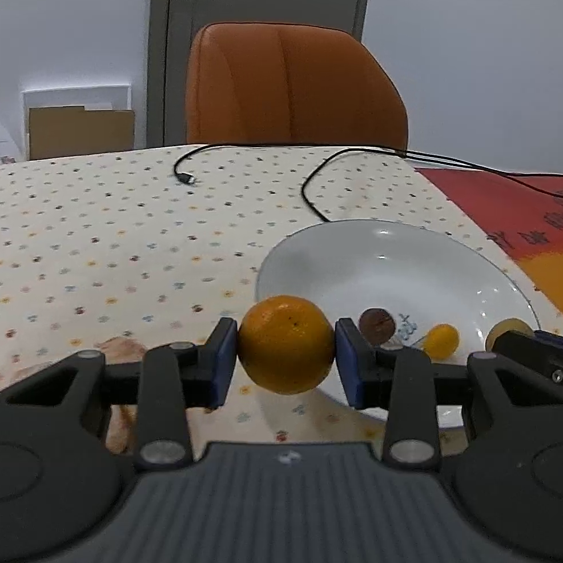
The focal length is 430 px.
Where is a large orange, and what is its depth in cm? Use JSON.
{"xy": [285, 334], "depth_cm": 13.6}
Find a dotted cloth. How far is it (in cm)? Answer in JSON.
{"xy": [5, 269], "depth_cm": 30.8}
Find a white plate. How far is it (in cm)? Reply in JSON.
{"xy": [351, 267], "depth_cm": 34.8}
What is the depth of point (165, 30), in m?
1.496
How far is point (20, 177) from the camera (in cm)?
44.4
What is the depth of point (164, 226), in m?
0.393
